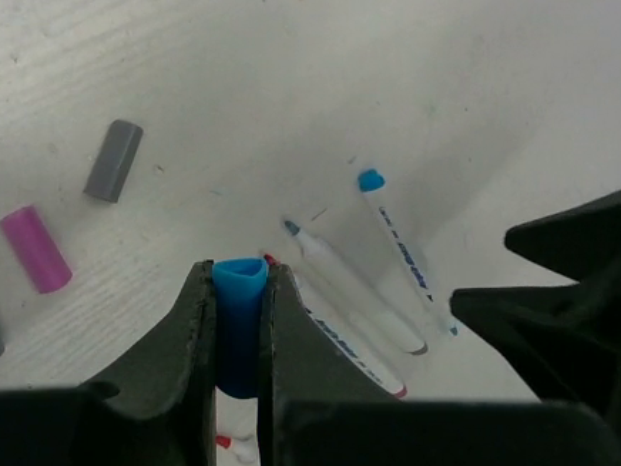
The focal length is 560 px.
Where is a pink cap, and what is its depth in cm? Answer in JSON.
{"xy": [32, 244], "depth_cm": 19.6}
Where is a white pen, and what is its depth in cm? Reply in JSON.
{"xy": [371, 181], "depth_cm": 28.0}
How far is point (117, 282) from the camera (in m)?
0.218
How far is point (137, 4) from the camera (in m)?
0.218
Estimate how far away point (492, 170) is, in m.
0.335
